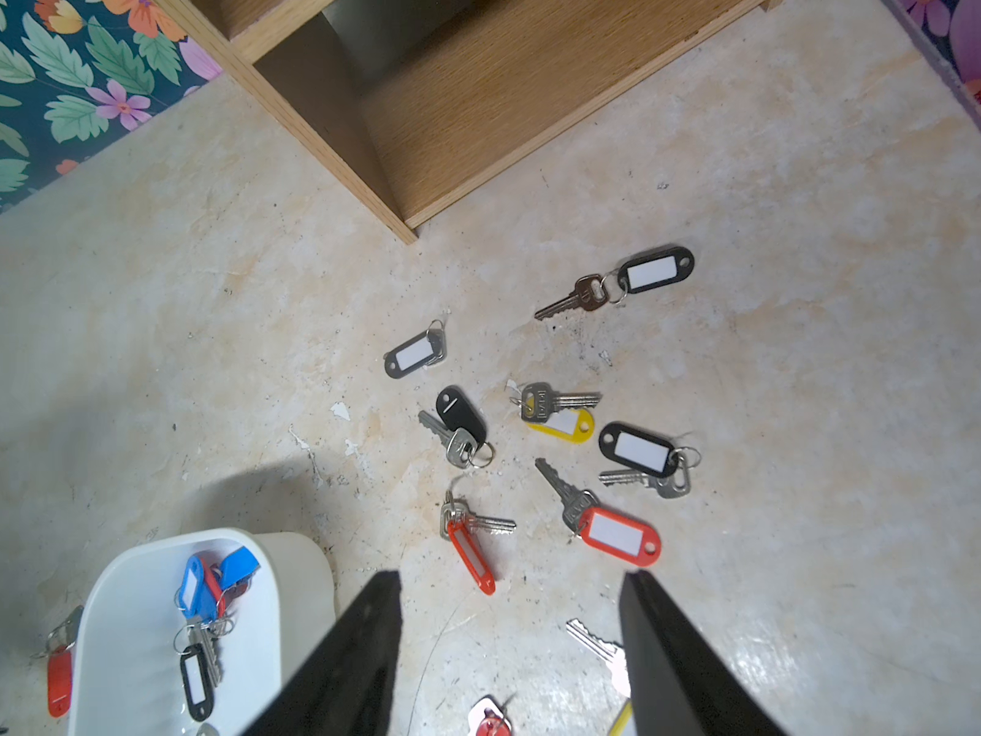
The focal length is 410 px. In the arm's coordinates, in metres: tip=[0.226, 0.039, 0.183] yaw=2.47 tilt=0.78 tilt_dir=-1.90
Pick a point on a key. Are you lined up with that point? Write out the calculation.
Key: at (543, 400)
Going straight down, the gripper lands at: (588, 521)
Error right in the picture ≈ -0.025 m
Error up in the picture ≈ 0.072 m
Picture right, in the arm's axes = (cos(yaw), sin(yaw)) = (cos(2.47), sin(2.47)) = (-0.783, 0.622)
Picture up, in the arm's axes = (-sin(yaw), cos(yaw)) = (-0.622, -0.783)
Move = error right × picture right + error up × picture up = -0.025 × (-0.783, 0.622) + 0.072 × (-0.622, -0.783) = (-0.025, -0.072) m
Goal = tip + move = (0.226, 0.039) + (-0.025, -0.072) = (0.201, -0.033) m
Distance to move = √((-0.025)² + (-0.072)²) = 0.076 m
Lined up (within 0.02 m)? 0.076 ≥ 0.02, so no
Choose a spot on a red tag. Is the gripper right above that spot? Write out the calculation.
Red tag: at (625, 538)
Going straight down, the gripper lands at: (588, 521)
Error right in the picture ≈ 0.022 m
Error up in the picture ≈ -0.008 m
Picture right, in the arm's axes = (cos(yaw), sin(yaw)) = (cos(2.47), sin(2.47)) = (-0.783, 0.622)
Picture up, in the arm's axes = (-sin(yaw), cos(yaw)) = (-0.622, -0.783)
Move = error right × picture right + error up × picture up = 0.022 × (-0.783, 0.622) + (-0.008) × (-0.622, -0.783) = (-0.012, 0.020) m
Goal = tip + move = (0.226, 0.039) + (-0.012, 0.020) = (0.214, 0.059) m
Distance to move = √((-0.012)² + 0.020²) = 0.023 m
Lined up (within 0.02 m)? 0.023 ≥ 0.02, so no
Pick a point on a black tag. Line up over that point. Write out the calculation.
Black tag: at (457, 412)
Going straight down, the gripper lands at: (588, 521)
Error right in the picture ≈ -0.088 m
Error up in the picture ≈ 0.066 m
Picture right, in the arm's axes = (cos(yaw), sin(yaw)) = (cos(2.47), sin(2.47)) = (-0.783, 0.622)
Picture up, in the arm's axes = (-sin(yaw), cos(yaw)) = (-0.622, -0.783)
Move = error right × picture right + error up × picture up = -0.088 × (-0.783, 0.622) + 0.066 × (-0.622, -0.783) = (0.028, -0.106) m
Goal = tip + move = (0.226, 0.039) + (0.028, -0.106) = (0.254, -0.067) m
Distance to move = √(0.028² + (-0.106)²) = 0.110 m
Lined up before moving (within 0.02 m)? 0.110 ≥ 0.02, so no
